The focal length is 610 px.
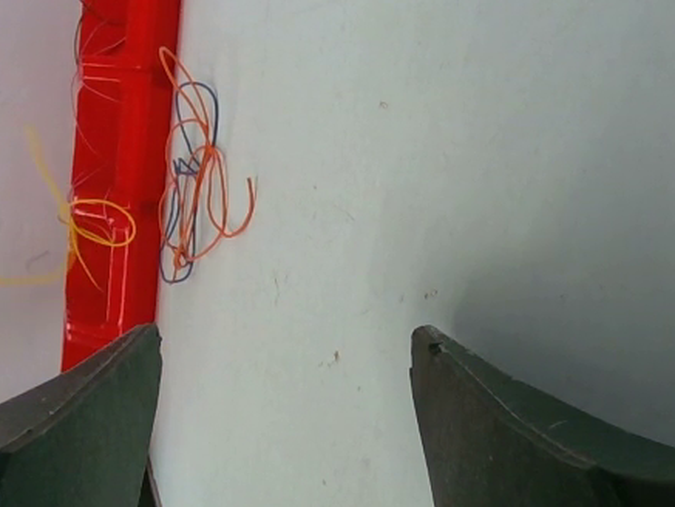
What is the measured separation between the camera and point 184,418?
42.9 cm

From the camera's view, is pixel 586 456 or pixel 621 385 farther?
pixel 621 385

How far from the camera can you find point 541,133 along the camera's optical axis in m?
0.132

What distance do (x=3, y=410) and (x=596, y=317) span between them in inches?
4.07

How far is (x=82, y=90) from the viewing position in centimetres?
63.4

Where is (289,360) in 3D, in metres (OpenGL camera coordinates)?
(-0.020, -0.045, -0.251)

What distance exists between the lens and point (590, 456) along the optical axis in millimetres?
71

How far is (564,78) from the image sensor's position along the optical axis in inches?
5.01

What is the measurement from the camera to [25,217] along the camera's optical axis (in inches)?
28.32

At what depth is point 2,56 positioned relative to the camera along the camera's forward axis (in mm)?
669

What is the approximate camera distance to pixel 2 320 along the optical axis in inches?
28.96

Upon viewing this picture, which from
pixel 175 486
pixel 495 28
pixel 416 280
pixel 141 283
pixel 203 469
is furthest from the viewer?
pixel 141 283

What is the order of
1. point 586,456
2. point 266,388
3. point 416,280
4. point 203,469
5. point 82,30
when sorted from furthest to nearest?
point 82,30 > point 203,469 > point 266,388 > point 416,280 > point 586,456

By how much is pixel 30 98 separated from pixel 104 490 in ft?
2.337

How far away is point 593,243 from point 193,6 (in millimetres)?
442

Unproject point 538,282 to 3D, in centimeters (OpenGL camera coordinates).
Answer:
(4.2, -0.6, -13.0)

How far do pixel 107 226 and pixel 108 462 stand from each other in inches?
18.62

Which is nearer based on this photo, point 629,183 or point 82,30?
point 629,183

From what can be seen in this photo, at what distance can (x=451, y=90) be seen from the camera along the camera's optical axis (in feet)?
0.530

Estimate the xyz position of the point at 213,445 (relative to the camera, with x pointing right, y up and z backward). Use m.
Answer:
(-0.074, -0.115, -0.353)

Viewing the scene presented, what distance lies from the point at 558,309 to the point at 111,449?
9.0cm

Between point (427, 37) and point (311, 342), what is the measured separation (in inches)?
4.62
